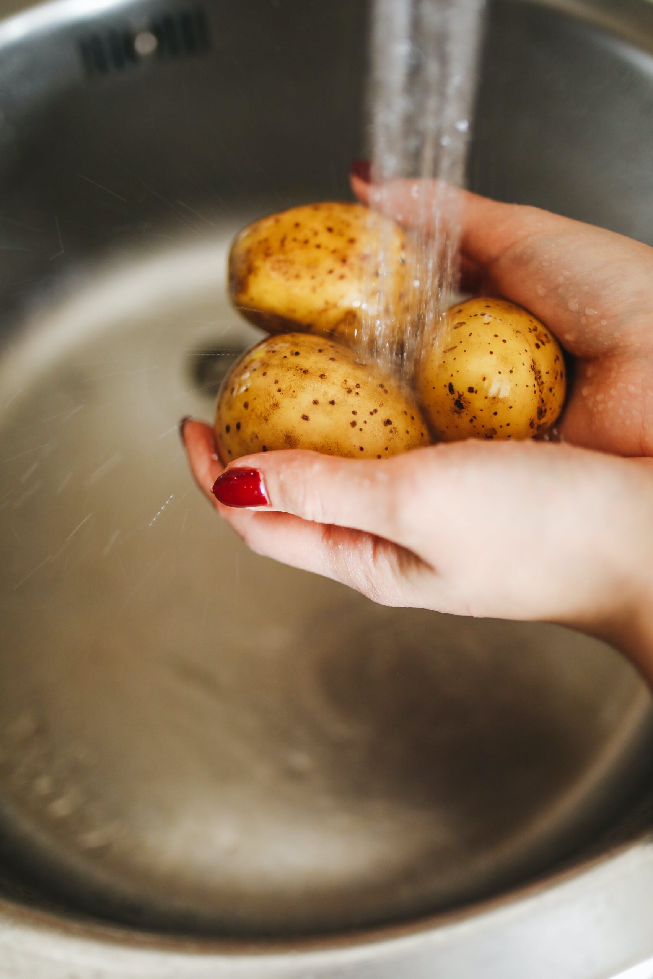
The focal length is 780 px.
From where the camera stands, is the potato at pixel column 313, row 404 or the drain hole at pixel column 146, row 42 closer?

the potato

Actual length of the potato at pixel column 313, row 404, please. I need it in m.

0.068 m

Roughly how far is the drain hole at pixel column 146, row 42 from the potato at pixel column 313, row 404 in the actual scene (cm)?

25.9 cm

